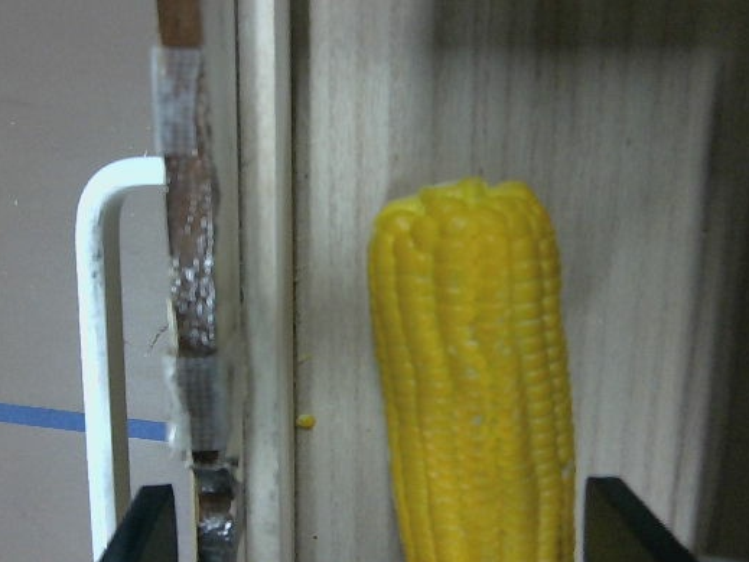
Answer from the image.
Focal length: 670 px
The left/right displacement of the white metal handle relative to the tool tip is 6.4 cm to the left.
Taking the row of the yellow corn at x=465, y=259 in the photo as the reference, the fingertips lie below it.
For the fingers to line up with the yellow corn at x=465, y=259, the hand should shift 2.3 cm to the right.
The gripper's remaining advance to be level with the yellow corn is 1.4 cm.
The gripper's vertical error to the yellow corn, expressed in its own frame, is 5.5 cm up.
